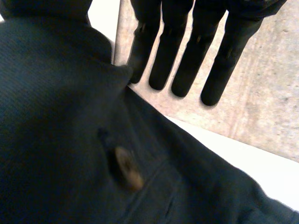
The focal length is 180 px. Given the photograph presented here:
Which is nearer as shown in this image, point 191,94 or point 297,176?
point 297,176

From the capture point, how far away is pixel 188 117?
652 mm

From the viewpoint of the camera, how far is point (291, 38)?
45.6cm

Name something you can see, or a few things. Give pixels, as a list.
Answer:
- brown button (128, 170)

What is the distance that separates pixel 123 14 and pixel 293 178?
0.81 m

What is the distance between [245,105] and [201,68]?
177 millimetres

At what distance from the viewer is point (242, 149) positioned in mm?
523

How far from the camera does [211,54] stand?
0.58 m

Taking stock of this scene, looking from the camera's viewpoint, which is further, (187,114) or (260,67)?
(187,114)

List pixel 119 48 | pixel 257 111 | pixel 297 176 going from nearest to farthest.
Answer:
1. pixel 297 176
2. pixel 257 111
3. pixel 119 48

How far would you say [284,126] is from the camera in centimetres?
48.3

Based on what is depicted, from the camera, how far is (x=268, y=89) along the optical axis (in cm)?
49.6

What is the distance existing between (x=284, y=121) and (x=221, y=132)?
168mm

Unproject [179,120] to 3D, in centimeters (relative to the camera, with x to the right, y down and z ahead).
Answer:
(11.4, 3.9, 67.0)

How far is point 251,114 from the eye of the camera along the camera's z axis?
52.8cm

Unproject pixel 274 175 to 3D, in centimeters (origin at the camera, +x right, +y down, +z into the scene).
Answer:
(29.7, 15.3, 42.8)

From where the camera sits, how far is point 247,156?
49.5 centimetres

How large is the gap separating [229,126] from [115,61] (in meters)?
0.57
